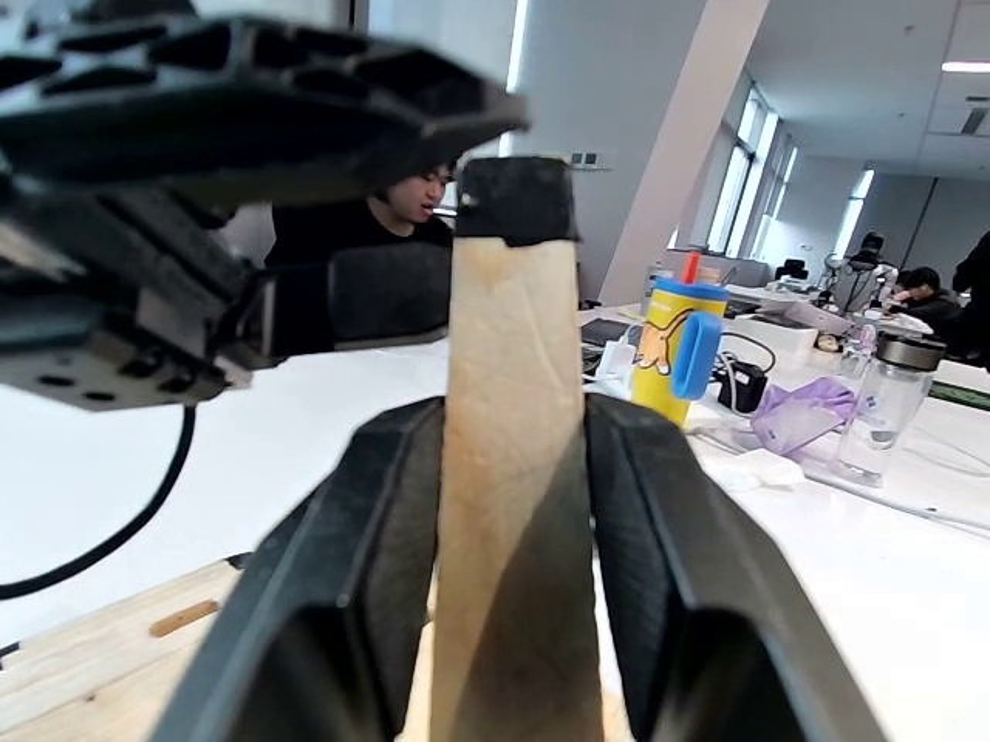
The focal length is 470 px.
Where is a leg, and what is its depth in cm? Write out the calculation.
Location: (511, 466)
Edge pixels: (443, 449), (585, 449)
Size in pixels = 585 − 443 = 142 px
Actual size ≈ 2.6 cm
Depth = focal length × actual size ÷ size in pixels = 470 × 2.6 ÷ 142 = 8.6 cm
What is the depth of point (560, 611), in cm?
7.9
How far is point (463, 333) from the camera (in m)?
0.093
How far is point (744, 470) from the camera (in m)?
0.555
